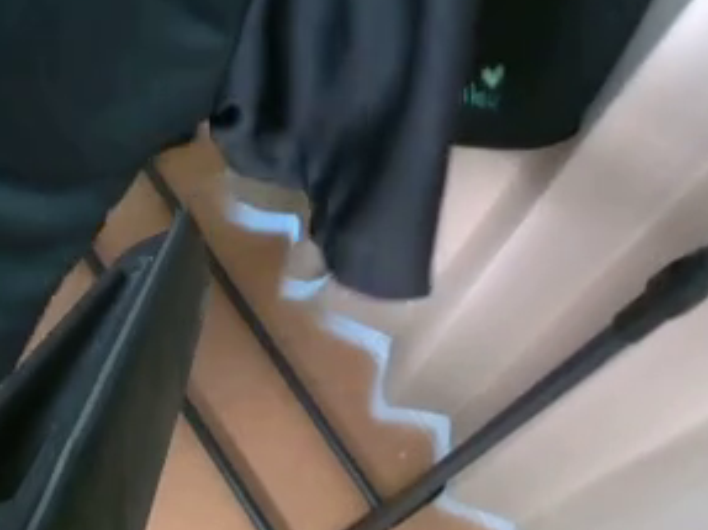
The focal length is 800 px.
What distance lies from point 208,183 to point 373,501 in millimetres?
632

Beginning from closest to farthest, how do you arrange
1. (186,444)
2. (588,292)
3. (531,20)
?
1. (531,20)
2. (588,292)
3. (186,444)

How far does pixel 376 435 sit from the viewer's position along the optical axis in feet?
4.278

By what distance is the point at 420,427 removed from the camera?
1332 millimetres

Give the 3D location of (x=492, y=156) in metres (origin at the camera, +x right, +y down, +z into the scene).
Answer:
(0.165, -0.127, 0.930)

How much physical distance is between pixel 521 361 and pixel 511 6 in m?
0.582

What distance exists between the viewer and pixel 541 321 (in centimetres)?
102.9

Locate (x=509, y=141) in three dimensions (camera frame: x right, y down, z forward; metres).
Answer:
(0.163, -0.127, 0.815)

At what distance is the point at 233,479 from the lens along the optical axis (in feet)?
3.887

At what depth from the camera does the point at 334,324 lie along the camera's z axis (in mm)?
1375

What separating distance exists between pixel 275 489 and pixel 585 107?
73.7 centimetres

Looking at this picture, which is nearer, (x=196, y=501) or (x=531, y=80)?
(x=531, y=80)

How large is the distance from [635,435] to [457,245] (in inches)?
13.09

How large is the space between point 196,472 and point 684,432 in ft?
2.244

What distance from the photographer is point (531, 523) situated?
1.214 metres

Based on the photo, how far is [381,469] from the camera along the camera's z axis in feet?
4.175

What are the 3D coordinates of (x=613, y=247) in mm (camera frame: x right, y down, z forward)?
(296, -19, 882)

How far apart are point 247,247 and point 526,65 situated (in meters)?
0.788

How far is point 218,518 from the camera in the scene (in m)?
1.151

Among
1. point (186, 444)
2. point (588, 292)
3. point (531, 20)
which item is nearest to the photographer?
point (531, 20)

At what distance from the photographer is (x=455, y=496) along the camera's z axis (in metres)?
1.263

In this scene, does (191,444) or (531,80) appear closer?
(531,80)

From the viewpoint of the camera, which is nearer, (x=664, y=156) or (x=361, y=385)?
(x=664, y=156)
